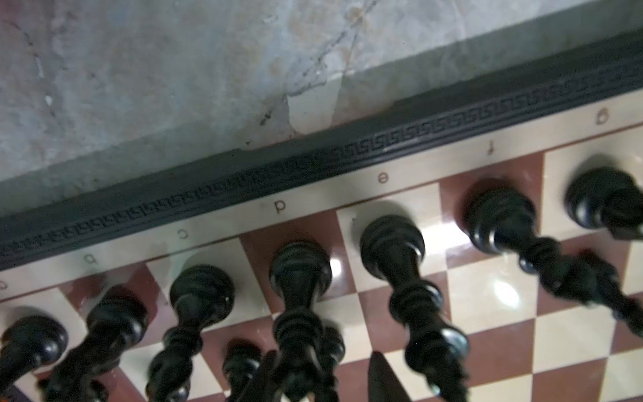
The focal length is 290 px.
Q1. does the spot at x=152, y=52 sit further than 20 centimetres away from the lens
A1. no

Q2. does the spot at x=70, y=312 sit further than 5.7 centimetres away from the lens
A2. yes

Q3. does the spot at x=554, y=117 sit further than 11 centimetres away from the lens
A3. no

